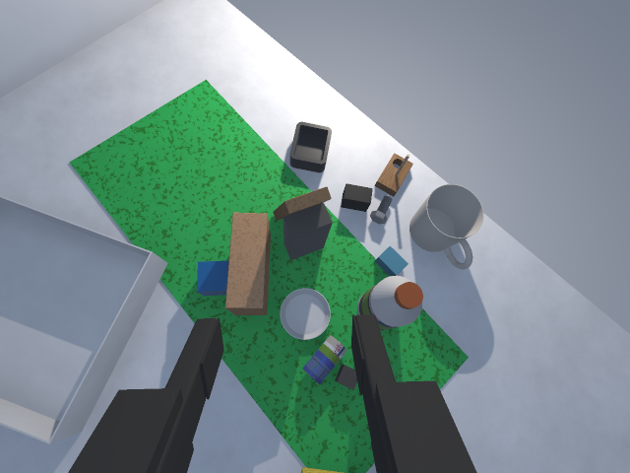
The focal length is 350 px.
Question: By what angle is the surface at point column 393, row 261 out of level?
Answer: approximately 1°

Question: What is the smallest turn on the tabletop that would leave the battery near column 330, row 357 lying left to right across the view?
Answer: approximately 48°

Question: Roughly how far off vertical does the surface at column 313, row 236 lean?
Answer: approximately 0°

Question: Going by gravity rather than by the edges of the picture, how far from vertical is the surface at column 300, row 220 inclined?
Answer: approximately 90°

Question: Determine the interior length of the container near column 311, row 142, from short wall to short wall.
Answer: approximately 0.062m

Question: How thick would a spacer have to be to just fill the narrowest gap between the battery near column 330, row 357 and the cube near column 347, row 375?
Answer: approximately 0.008m

